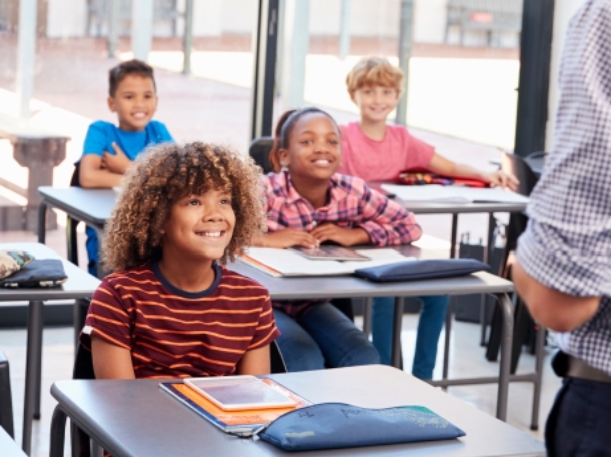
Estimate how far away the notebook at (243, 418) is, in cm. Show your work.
Endpoints: (160, 383), (308, 404)
Real size ≈ 23.6 cm
Apparent size = sqrt((308 - 160)^2 + (404 - 383)^2) = 149 px
Focal length ≈ 1170 px
Distance = focal length * real size / apparent size = 1170 * 23.6 / 149 = 185.3 cm
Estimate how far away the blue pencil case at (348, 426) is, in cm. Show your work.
Endpoints: (258, 434), (446, 419)
Real size ≈ 28.5 cm
Apparent size = sqrt((446 - 258)^2 + (434 - 419)^2) = 189 px
Distance = focal length * real size / apparent size = 1170 * 28.5 / 189 = 176.4 cm
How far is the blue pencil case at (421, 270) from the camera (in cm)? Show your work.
Endpoints: (354, 274), (486, 264)
Real size ≈ 34.0 cm
Apparent size = sqrt((486 - 354)^2 + (274 - 264)^2) = 132 px
Distance = focal length * real size / apparent size = 1170 * 34.0 / 132 = 301.4 cm
